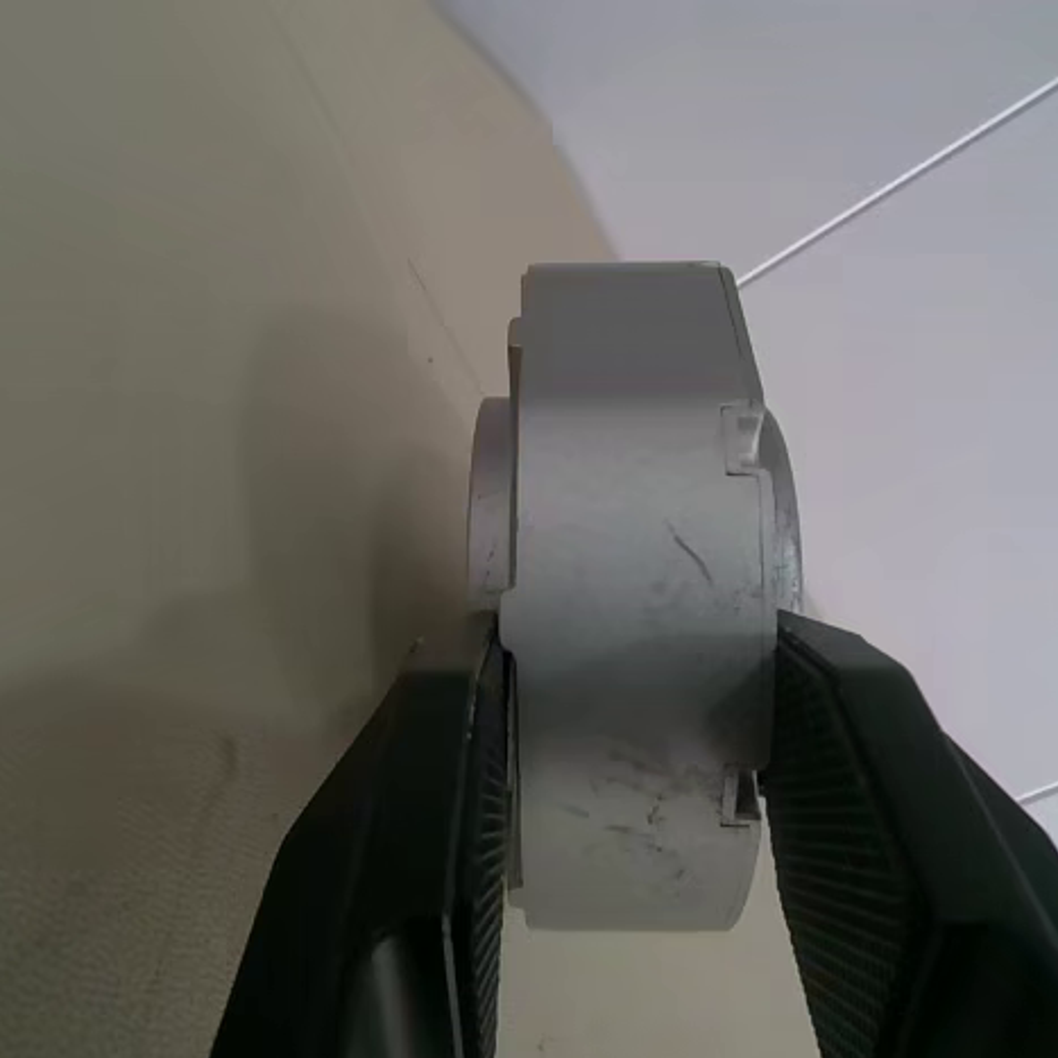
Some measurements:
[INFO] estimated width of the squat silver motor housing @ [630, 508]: 3.4 centimeters
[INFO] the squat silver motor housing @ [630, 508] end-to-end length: 8.0 centimeters
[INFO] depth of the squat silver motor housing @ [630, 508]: 8.7 centimeters
